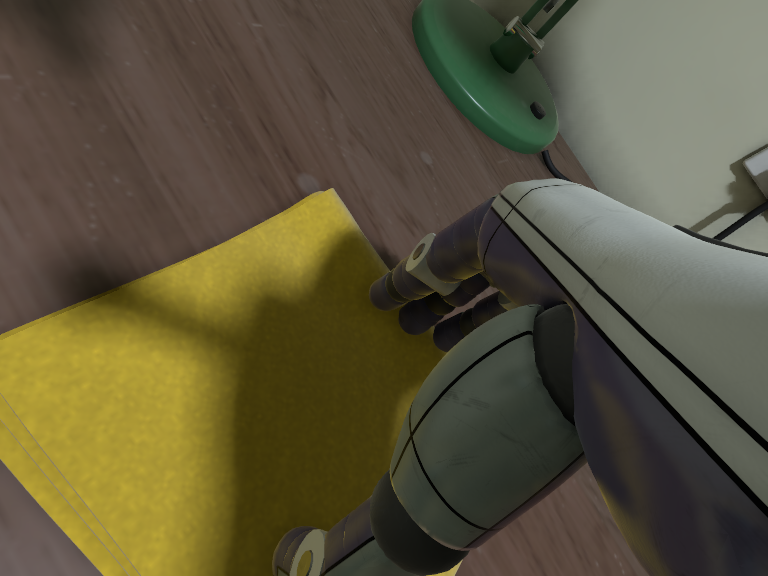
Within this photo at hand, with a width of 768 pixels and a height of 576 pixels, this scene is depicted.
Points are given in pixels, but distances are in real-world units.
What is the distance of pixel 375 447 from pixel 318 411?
0.098ft

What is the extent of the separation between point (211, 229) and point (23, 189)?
66 mm

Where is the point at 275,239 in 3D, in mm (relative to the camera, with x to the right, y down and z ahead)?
(-49, -22, 223)

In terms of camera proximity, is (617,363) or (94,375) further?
(94,375)

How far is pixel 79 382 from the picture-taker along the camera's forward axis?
6.08 inches

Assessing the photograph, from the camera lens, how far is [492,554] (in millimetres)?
227

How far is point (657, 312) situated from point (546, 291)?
0.03m

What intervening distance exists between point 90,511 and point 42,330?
0.185ft

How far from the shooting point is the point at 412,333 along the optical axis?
0.679ft

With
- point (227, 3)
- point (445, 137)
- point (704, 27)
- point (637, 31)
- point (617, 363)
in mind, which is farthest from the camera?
point (637, 31)

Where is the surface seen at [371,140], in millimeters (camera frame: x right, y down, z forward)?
(-8, -92, 310)

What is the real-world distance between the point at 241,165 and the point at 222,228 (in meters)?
0.04

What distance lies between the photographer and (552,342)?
0.262 feet

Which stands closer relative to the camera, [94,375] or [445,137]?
[94,375]

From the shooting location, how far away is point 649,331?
6.4 centimetres

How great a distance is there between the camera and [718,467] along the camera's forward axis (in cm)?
5.1

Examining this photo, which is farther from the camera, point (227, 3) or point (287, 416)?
point (227, 3)

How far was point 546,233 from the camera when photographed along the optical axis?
3.84 inches

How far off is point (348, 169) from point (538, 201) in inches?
7.54

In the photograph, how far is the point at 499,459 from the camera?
8.1 centimetres

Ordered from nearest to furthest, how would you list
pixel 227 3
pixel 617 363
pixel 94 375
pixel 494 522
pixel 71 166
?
pixel 617 363 → pixel 494 522 → pixel 94 375 → pixel 71 166 → pixel 227 3

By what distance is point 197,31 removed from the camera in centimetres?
26.1

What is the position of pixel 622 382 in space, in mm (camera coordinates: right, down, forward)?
(30, 12, 63)
